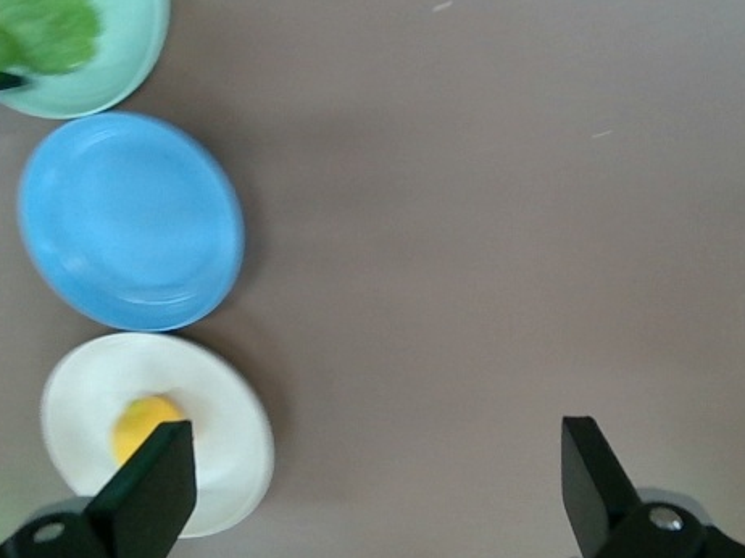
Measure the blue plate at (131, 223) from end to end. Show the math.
Actual size: about 19.9 cm
Edge pixels: (20, 221), (242, 221)
Size in the image = 242 - 20 = 222 px
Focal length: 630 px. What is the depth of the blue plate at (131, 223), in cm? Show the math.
Depth = focal length * actual size / size in the image = 630 * 19.9 / 222 = 56.5 cm
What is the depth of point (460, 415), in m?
0.585
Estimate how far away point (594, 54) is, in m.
0.480
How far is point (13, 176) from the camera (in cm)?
56.9
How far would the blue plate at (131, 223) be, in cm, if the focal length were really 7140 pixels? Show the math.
Depth = focal length * actual size / size in the image = 7140 * 19.9 / 222 = 640.0 cm
